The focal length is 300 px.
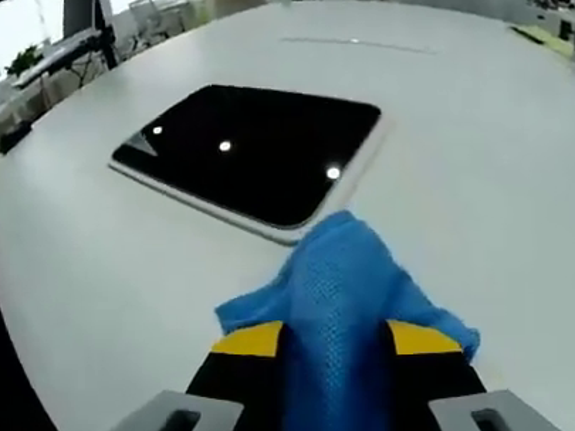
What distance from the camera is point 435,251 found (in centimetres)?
14.7

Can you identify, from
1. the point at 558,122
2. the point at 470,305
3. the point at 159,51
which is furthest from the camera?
the point at 159,51

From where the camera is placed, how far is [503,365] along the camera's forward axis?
0.10 m

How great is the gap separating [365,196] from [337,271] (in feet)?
0.27

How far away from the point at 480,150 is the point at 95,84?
75.0 centimetres

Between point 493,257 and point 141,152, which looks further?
point 141,152

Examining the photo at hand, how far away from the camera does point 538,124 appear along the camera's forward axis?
0.21 metres

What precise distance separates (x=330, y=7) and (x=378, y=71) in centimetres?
62.1

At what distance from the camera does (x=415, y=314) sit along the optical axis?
11.0cm

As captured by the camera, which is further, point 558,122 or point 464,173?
point 558,122

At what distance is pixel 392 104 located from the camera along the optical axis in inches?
10.27

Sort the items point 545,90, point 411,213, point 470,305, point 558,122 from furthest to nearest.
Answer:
point 545,90, point 558,122, point 411,213, point 470,305

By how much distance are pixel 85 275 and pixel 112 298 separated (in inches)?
1.47

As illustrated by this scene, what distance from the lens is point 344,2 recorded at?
0.84 meters

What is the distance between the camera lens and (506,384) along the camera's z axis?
0.296 feet

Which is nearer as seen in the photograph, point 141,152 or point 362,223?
point 362,223

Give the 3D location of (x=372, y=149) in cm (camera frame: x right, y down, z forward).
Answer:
(6.4, -4.9, 21.4)

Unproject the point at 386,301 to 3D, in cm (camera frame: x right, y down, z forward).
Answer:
(4.0, 3.6, 11.4)

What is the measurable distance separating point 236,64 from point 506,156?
0.39 m

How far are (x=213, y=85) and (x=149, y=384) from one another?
1.083 feet

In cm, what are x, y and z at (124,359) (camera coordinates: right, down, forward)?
(-8.8, 7.7, 12.9)

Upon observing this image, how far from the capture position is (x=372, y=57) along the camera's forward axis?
14.41 inches

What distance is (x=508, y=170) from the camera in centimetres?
17.7
